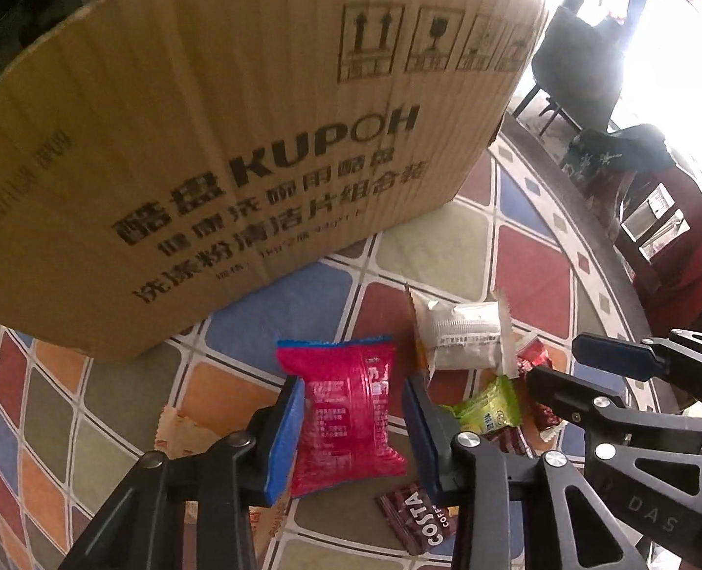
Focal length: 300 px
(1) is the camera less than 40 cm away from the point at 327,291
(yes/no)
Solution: Yes.
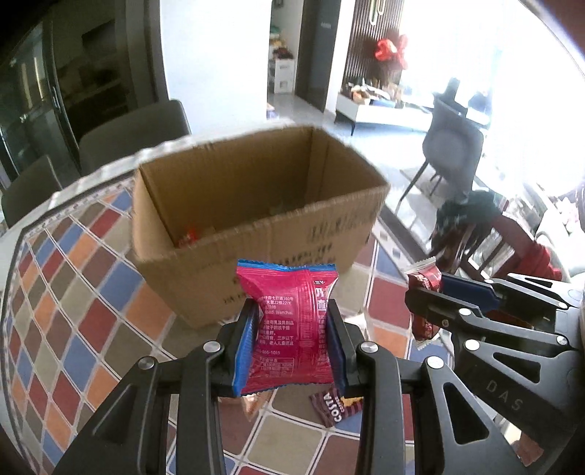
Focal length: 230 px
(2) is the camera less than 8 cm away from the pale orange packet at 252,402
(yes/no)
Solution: No.
